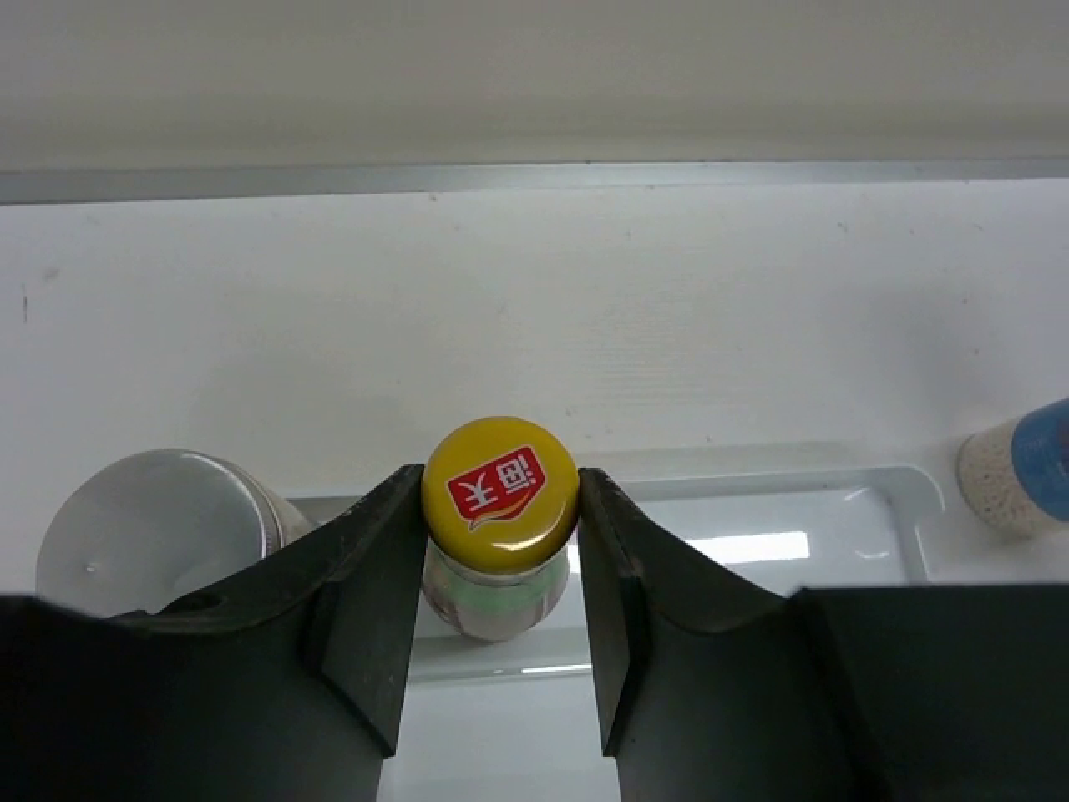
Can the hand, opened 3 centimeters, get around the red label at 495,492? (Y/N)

Y.

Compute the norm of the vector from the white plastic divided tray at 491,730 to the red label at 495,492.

Roughly 20.7 centimeters in a straight line.

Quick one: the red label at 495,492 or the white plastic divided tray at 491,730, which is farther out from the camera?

The white plastic divided tray is farther.

